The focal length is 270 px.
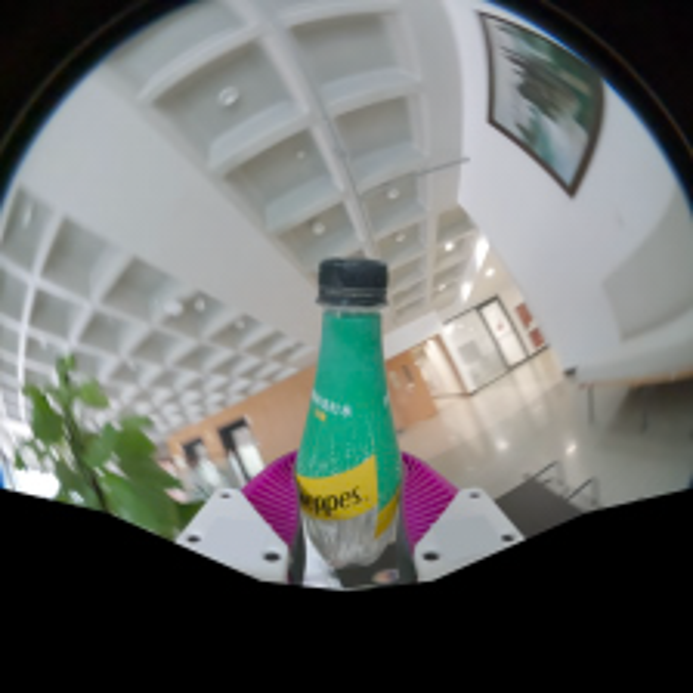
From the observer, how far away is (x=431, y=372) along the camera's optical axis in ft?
25.661

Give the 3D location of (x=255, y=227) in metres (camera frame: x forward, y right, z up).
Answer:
(2.504, -0.949, 1.226)

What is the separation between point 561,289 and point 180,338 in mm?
5594

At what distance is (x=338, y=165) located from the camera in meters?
2.344

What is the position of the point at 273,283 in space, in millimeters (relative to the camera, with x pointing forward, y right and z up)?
(3552, -1000, 859)

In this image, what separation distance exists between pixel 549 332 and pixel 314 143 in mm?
3531

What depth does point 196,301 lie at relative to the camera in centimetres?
359.5

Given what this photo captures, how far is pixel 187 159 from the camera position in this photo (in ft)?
4.668

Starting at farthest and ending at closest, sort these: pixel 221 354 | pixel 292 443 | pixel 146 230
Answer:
pixel 292 443, pixel 221 354, pixel 146 230

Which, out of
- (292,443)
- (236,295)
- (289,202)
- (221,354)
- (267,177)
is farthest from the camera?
(292,443)

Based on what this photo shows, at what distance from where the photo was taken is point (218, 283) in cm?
301.7

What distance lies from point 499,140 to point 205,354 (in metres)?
5.997

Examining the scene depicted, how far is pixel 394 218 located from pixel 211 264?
2553 millimetres

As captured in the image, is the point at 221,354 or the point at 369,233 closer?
the point at 369,233

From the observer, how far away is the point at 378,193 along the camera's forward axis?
10.293ft

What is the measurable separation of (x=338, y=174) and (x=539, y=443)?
125.59 inches

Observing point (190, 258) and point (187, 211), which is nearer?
point (187, 211)

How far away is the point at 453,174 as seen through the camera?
9.361 ft

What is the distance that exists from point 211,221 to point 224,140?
82.1 cm

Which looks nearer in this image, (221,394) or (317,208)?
(317,208)

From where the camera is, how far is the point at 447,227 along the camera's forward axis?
14.552 feet

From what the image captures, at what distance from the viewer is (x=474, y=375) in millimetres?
7568

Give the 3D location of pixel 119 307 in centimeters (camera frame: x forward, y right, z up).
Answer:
(250.1, -293.6, 48.9)
